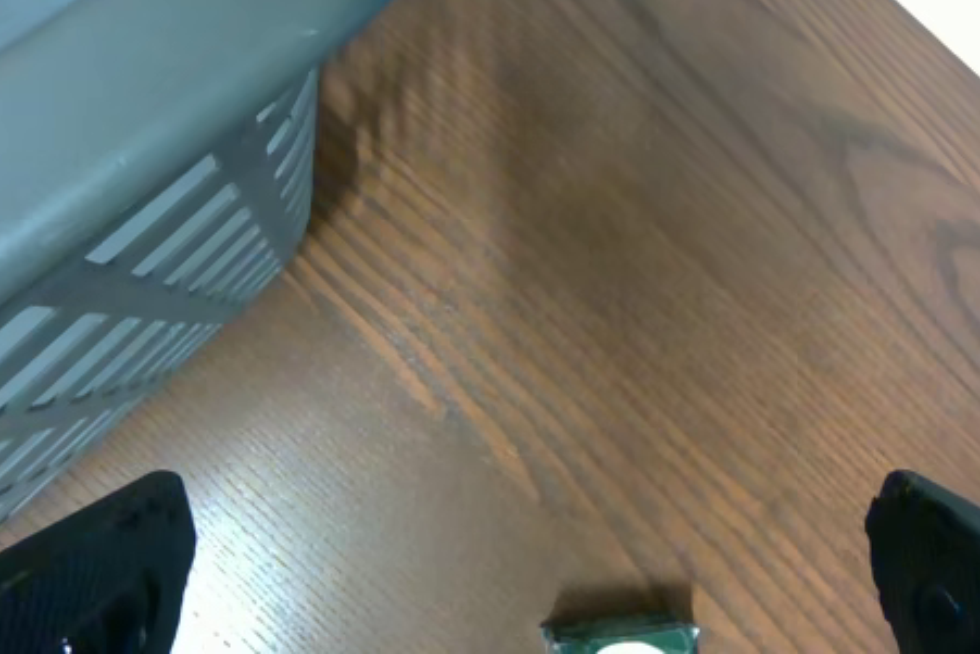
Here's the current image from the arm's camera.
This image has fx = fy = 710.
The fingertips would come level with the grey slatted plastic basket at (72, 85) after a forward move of 1.1 centimetres.
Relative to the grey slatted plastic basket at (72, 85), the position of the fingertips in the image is lower.
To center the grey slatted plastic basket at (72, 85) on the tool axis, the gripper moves 5.1 centimetres left and 5.5 centimetres up.
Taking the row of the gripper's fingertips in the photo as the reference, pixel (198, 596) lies below it.
